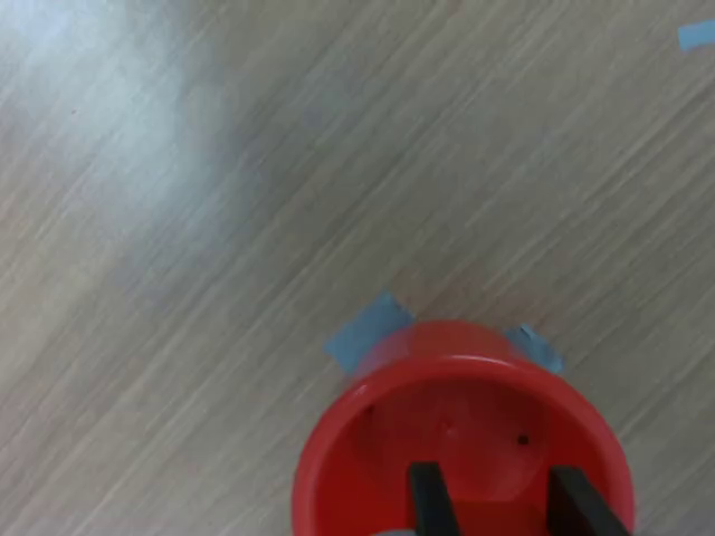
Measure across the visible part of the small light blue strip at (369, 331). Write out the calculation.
True span ≈ 3.3 cm
Edges: (336, 359), (400, 306)
Apparent span = √((400 − 336)² + (359 − 306)²) = 83 px
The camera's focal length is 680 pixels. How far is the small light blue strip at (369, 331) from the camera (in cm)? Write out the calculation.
Distance = focal length × true span / apparent span = 680 × 3.3 / 83 = 27.0 cm
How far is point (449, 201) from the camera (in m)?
0.251
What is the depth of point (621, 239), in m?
0.250
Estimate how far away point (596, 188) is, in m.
0.247
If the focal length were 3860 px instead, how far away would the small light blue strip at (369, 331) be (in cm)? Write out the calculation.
Distance = focal length × true span / apparent span = 3860 × 3.3 / 83 = 153.5 cm
